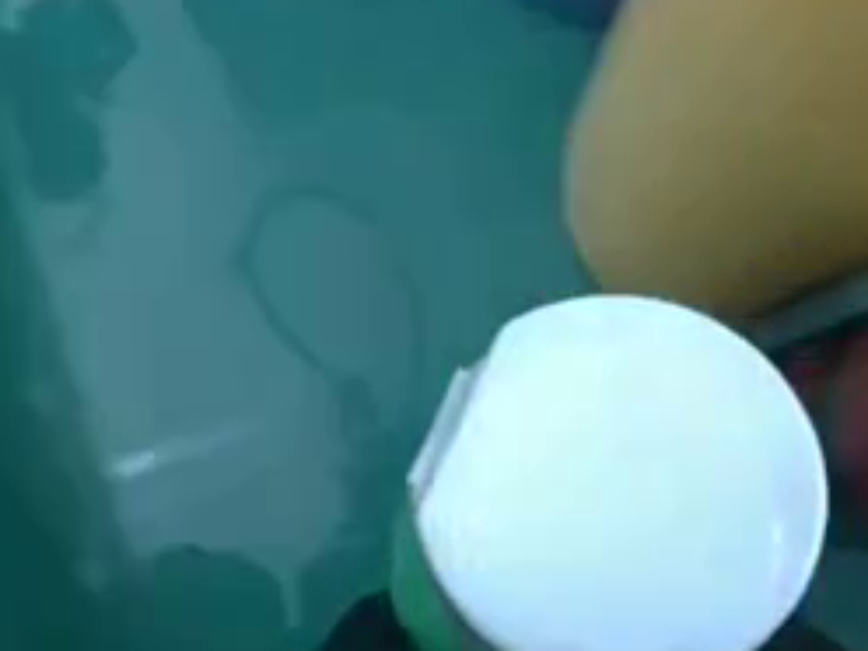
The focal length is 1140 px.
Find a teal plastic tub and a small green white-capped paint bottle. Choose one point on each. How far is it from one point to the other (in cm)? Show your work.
Teal plastic tub: at (57, 124), depth ≈ 18.9 cm
Small green white-capped paint bottle: at (610, 530), depth ≈ 7.3 cm
Difference across the image ≈ 10.1 cm
Depth difference = 18.9 - 7.3 = 11.6 cm
Straight-line distance = √(difference across the image² + depth difference²) = √(10.1² + 11.6²) = 15.4 cm
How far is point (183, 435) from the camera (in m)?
0.19
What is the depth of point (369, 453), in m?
0.19
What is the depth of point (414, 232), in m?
0.19
